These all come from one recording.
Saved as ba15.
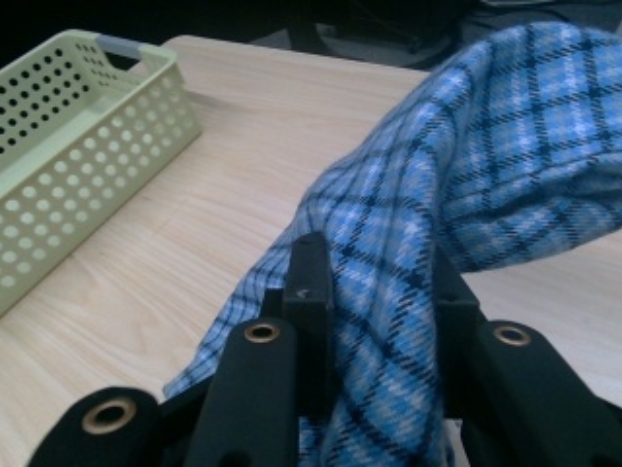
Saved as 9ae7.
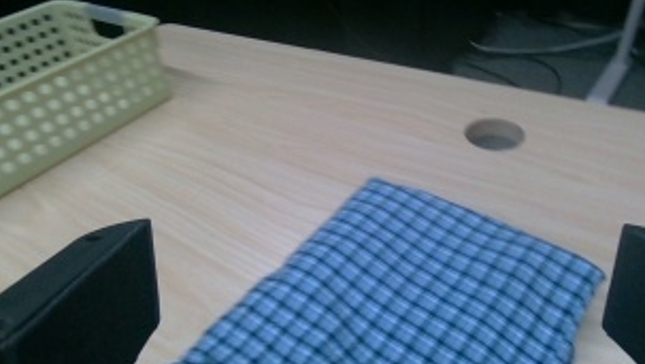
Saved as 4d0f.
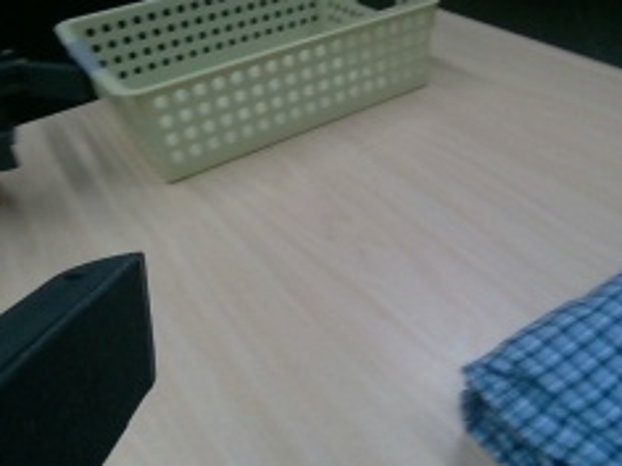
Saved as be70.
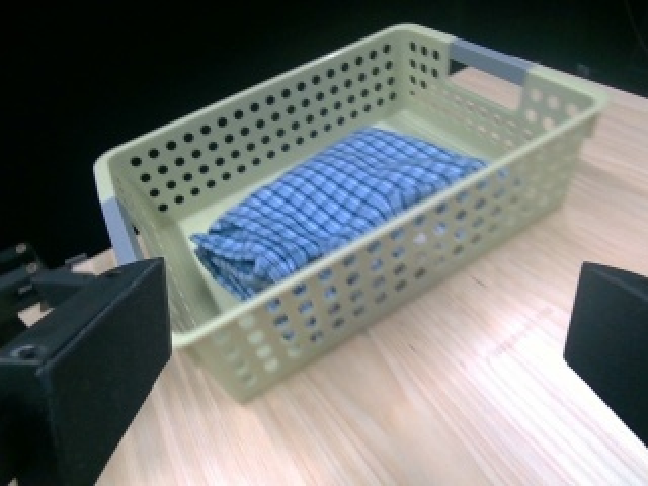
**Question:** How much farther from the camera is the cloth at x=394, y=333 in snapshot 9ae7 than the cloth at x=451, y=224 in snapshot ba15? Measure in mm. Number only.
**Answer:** 119

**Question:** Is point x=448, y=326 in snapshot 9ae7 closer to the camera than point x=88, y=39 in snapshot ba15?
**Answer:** Yes.

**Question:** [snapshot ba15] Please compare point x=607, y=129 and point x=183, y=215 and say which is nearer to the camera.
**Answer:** point x=607, y=129

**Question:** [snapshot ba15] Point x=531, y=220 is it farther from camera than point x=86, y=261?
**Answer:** No.

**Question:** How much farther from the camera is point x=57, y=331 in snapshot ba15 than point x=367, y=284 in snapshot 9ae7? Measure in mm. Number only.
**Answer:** 80

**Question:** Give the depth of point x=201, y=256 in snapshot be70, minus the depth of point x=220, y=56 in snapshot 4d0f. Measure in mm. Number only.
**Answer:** -329

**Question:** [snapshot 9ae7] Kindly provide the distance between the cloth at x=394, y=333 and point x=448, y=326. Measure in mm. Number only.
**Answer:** 27

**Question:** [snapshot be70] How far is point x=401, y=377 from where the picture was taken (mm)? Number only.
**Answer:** 254

